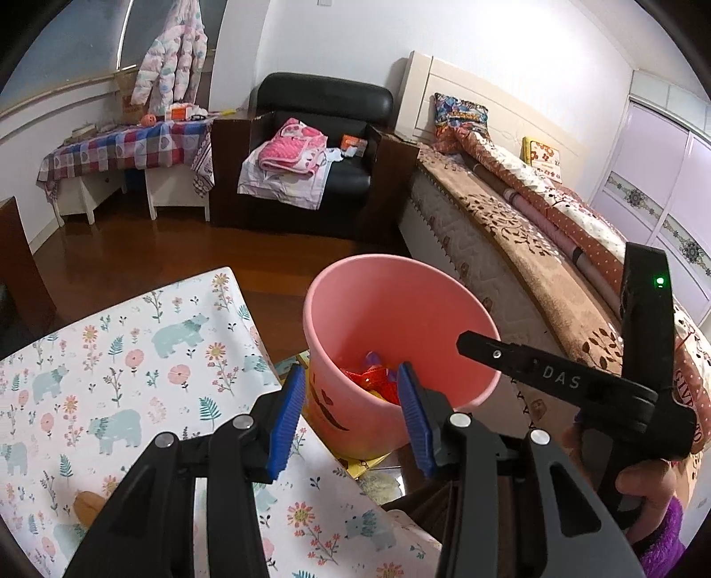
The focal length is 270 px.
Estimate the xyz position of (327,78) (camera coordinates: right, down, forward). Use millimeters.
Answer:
(-155, -1349, 1237)

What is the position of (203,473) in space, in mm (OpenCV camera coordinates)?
(-45, 51, 61)

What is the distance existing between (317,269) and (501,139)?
62.91 inches

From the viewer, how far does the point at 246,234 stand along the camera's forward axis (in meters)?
1.233

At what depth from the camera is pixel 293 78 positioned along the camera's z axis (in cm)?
118.3

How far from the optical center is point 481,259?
2.323 ft

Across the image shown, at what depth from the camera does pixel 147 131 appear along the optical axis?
81.3cm

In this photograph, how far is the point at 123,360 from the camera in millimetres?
200

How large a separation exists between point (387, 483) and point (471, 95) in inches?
80.55

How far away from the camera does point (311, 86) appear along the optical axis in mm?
1204

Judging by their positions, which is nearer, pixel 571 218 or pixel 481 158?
pixel 571 218

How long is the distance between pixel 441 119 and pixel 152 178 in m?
1.662

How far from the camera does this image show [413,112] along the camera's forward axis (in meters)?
1.382

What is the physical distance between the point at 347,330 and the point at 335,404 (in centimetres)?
16.6

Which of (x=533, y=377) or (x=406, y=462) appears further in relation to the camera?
(x=406, y=462)

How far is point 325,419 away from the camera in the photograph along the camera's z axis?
12.34 inches

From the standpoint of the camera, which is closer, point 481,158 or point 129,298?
point 129,298

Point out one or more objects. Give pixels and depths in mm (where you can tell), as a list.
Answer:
- checked side table (120, 147)
- bear-and-flower cloth (133, 356): 208 mm
- bed (525, 231): 680 mm
- dark wooden floor (178, 254): 1044 mm
- black armchair (320, 102): 1250 mm
